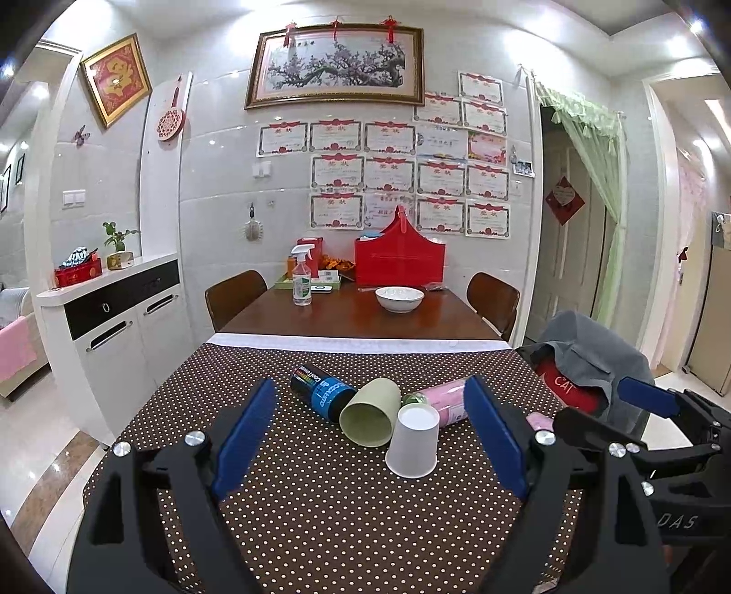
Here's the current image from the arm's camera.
Query: Determine the distance from pixel <339, 442> to the brown dotted tablecloth at pixel <320, 502>. Use cm. Leave out the unit.
Result: 11.3
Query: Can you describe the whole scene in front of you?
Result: I'm looking at a home dining area with a table partly covered by a dark polka-dot cloth, where cups and cylindrical containers are grouped together. Behind them are a bowl, a spray bottle and a red container on the bare wooden part of the table, with certificates and a framed painting on the wall. A white cabinet stands to the left, and a doorway with a green curtain is to the right.
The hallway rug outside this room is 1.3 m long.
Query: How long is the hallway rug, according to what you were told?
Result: The hallway rug is 1.3 m long.
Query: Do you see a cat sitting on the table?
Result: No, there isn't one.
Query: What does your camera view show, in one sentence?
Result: It shows a dining table with cups and containers on a dotted cloth, in a room whose wall is decorated with certificates and a framed painting.
